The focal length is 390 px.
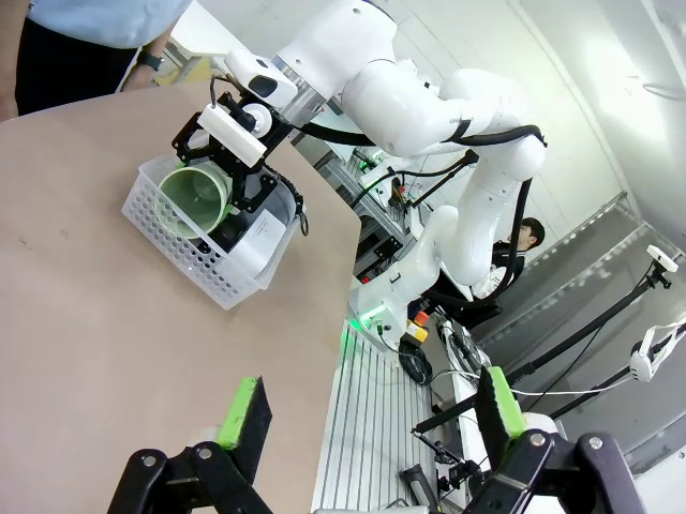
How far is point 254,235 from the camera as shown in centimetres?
52.1

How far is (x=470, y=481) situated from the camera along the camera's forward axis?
80.5 centimetres

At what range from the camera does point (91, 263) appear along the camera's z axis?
1.189 feet

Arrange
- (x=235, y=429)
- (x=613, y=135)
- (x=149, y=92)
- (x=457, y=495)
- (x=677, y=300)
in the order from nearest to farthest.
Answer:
(x=235, y=429)
(x=149, y=92)
(x=457, y=495)
(x=677, y=300)
(x=613, y=135)

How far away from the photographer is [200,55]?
3.302 feet

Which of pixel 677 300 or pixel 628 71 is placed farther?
pixel 677 300

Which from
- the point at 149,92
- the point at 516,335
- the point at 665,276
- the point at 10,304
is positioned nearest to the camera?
the point at 10,304

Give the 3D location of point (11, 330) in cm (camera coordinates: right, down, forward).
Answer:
(-29.0, 5.9, 24.7)

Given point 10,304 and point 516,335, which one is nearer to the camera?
point 10,304

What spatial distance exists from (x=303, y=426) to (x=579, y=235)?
3.866 metres

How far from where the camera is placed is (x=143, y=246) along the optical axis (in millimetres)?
440

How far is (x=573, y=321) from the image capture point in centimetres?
297.3

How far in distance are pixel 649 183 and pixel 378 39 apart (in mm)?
3460

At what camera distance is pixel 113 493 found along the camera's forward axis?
0.243 metres

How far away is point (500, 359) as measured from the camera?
3.301m

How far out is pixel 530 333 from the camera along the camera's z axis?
3.234 m

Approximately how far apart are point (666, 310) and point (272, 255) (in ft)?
10.824

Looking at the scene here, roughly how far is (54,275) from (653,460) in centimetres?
290.6

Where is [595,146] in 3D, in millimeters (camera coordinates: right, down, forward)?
(2295, -1063, 2910)

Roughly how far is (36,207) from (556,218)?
12.754ft

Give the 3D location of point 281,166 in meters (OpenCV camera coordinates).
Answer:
(-0.153, -0.239, 0.937)

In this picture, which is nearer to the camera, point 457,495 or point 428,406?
point 457,495

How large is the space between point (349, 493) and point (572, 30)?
119.28 inches
